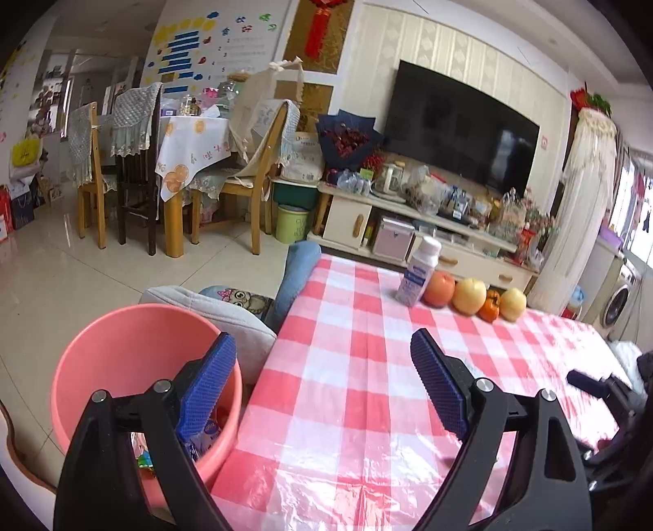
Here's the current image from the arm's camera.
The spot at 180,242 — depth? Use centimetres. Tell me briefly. The distance from the camera to the spot at 180,242 is 124.8 cm.
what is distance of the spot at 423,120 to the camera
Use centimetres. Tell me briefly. Relative to the camera, the spot at 423,120 sits at a depth of 139.9 cm.
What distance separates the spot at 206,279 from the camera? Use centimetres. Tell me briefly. The camera is separated from the spot at 206,279 by 117.4 cm.
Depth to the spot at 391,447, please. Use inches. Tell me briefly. In this image, the depth of the spot at 391,447 is roughly 8.3 in.
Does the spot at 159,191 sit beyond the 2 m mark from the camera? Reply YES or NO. NO
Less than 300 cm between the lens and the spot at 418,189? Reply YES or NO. YES
